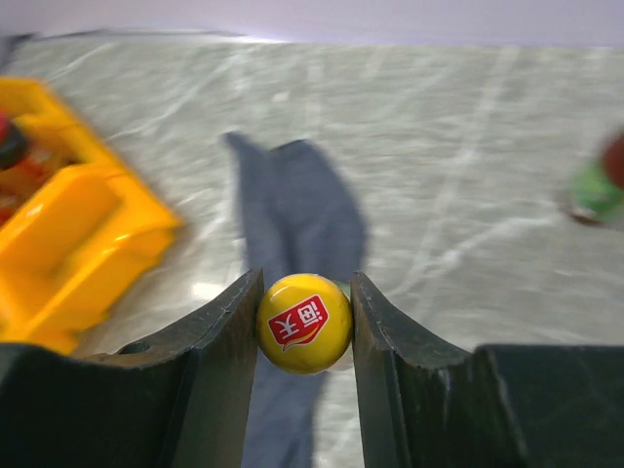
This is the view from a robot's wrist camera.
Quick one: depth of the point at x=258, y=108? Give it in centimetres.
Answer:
Approx. 49.9 centimetres
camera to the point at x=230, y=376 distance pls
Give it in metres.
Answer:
Approx. 0.093 metres
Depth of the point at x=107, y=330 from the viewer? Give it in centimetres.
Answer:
Approx. 44.4 centimetres
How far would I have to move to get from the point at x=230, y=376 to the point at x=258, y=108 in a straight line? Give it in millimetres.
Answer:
Approx. 454 millimetres
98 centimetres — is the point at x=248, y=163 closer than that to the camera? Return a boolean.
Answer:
True
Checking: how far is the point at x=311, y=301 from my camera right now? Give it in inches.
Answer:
Approx. 4.9 inches
